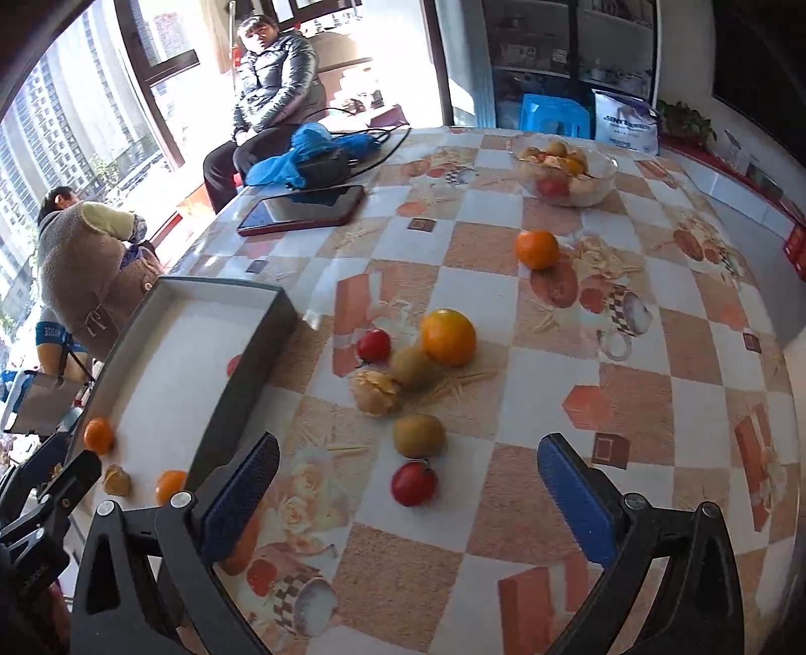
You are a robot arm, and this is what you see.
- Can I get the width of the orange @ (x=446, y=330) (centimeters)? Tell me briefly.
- About 3.2 centimetres.
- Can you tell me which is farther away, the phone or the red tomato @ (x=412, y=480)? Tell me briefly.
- The phone.
